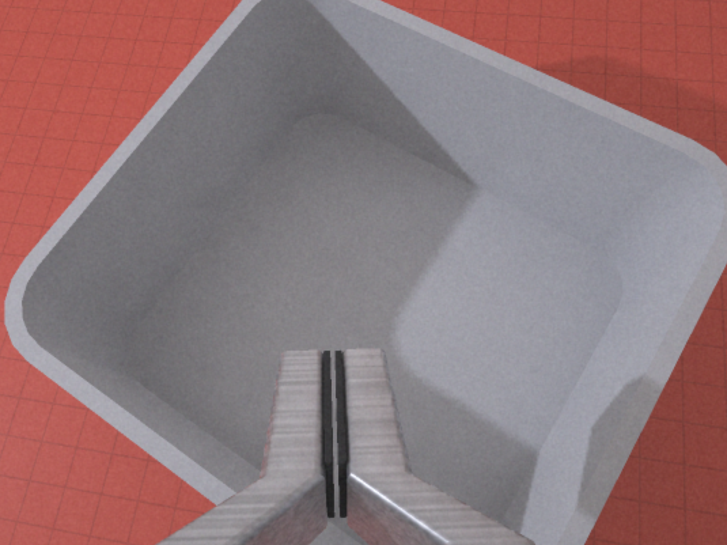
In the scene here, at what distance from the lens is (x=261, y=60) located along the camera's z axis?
0.219 meters

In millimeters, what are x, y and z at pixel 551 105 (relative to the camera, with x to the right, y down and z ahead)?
(58, -52, 186)

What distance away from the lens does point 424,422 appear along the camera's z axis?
220 millimetres

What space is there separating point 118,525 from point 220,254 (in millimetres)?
115

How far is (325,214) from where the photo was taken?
0.827 feet

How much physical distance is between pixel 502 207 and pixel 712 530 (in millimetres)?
142

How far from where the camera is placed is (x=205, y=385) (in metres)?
0.228

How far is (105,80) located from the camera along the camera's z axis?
0.286 metres

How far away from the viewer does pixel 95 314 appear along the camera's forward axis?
0.206 m

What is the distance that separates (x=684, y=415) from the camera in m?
0.221

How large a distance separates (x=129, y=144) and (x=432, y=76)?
10.6 cm

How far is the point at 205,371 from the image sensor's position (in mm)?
230

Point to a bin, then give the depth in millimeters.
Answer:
(397,242), 246 millimeters

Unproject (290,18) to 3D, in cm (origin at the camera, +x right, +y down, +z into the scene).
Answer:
(-2.8, -9.4, 21.4)
